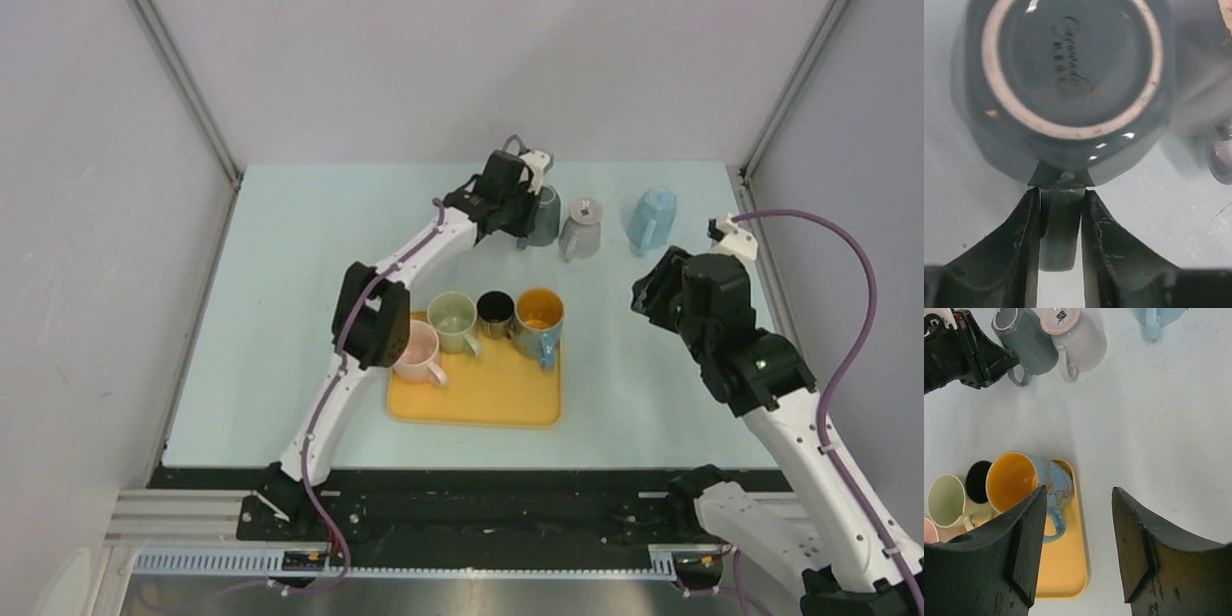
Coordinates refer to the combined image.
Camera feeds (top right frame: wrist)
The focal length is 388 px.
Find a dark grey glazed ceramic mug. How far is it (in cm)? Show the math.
Pixel: (1062, 59)
Edge pixels: (980, 151), (1173, 48)
Size in pixels = sqrt((1173 - 980)^2 + (151 - 48)^2) = 219 px
True size ≈ 6.0 cm
Distance from the camera = focal length * true size / size in pixels = 388 * 6.0 / 219 = 10.6 cm
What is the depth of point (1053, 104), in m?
0.096
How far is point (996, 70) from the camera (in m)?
0.095
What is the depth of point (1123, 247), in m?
0.091
